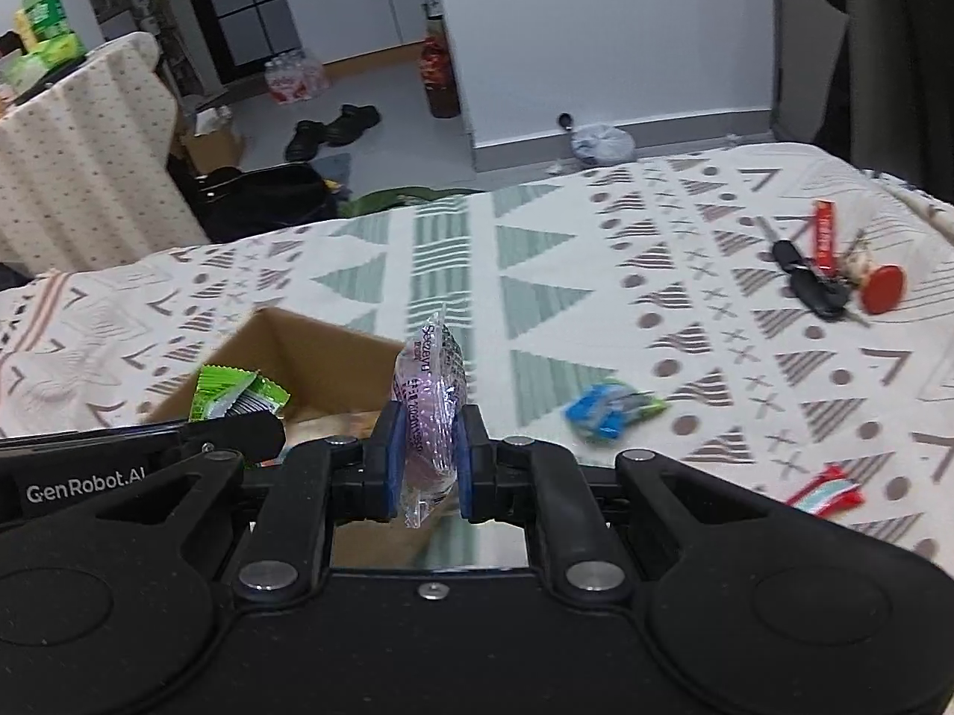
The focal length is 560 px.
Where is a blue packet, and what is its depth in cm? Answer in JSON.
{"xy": [613, 410], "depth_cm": 31.5}
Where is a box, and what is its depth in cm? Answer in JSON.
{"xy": [296, 355], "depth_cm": 38.2}
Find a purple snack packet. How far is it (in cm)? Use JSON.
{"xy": [428, 399], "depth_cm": 13.3}
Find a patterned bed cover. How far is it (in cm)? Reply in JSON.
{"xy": [568, 251], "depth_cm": 48.5}
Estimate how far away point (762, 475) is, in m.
0.276
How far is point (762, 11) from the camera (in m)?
1.214
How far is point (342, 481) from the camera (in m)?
0.090
